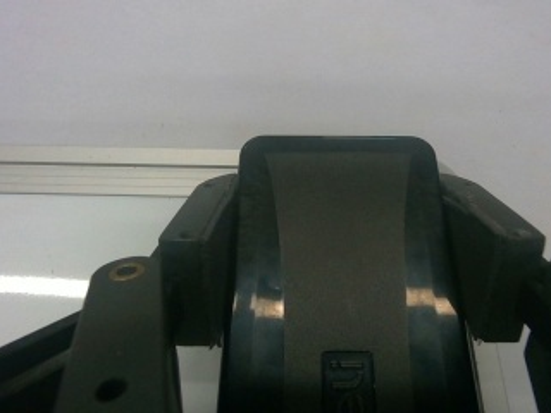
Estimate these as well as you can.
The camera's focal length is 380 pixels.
<question>If I'm looking through this camera, how far away is pixel (x=503, y=81)? Roughly is fine.</question>
<answer>152 millimeters</answer>
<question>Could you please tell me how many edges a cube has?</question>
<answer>Twelve edges</answer>
<question>How far from the camera would you say the eraser near (x=340, y=258) is? Roughly is fine.</question>
<answer>78 millimeters</answer>
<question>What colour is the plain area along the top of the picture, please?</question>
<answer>Light grey or off-white</answer>
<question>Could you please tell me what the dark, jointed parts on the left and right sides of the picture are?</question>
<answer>They are the fingers of a gripper.</answer>
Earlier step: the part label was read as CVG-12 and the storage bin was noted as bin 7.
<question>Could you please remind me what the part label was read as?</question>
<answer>CVG-12</answer>
<question>What's the distance to pixel (x=315, y=307) from the camera position? Roughly is fine.</question>
<answer>73 millimeters</answer>
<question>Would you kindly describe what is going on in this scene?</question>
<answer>A dark gripper is holding a glossy, rounded object with a matte strip down its middle and raised lettering near the bottom. Behind it is a pale, plain background crossed by a straight ridged strip, with a bright reflection on the left.</answer>
